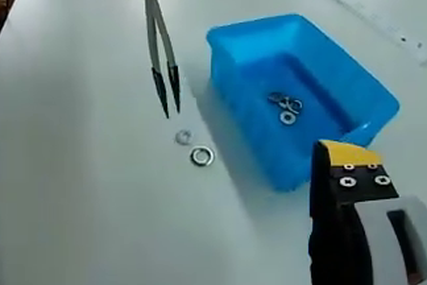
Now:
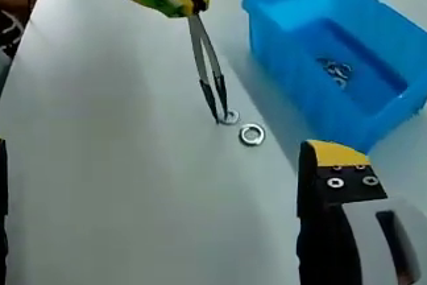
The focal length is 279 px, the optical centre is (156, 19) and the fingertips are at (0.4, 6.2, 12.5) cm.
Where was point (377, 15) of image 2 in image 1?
[333, 57]
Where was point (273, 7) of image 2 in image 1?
[235, 40]
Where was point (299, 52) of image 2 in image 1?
[254, 84]
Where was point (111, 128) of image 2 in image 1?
[76, 135]
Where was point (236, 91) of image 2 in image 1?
[192, 112]
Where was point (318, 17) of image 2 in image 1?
[277, 52]
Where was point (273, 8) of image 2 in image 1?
[234, 42]
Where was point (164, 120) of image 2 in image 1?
[123, 134]
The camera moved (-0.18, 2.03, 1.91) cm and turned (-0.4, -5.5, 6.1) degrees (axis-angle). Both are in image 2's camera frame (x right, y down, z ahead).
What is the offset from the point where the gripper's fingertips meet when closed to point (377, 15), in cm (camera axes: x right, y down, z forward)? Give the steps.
Match in image 1: (333, 57)
Lens distortion: too large to triangulate
Depth ≈ 19.7 cm
Right of the camera ≈ 20.4 cm
Down from the camera ≈ -0.4 cm
From the fingertips = (right, down, depth) − fingertips = (20.4, -0.4, 19.7) − (0.4, 6.2, 12.5) = (20.0, -6.6, 7.2) cm
Between the fingers? no
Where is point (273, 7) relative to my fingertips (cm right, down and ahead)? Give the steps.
Match in image 1: (235, 40)
Lens distortion: too large to triangulate
Depth ≈ 25.0 cm
Right of the camera ≈ 11.2 cm
Down from the camera ≈ -1.1 cm
From the fingertips = (right, down, depth) − fingertips = (11.2, -1.1, 25.0) − (0.4, 6.2, 12.5) = (10.8, -7.3, 12.5) cm
Between the fingers? no
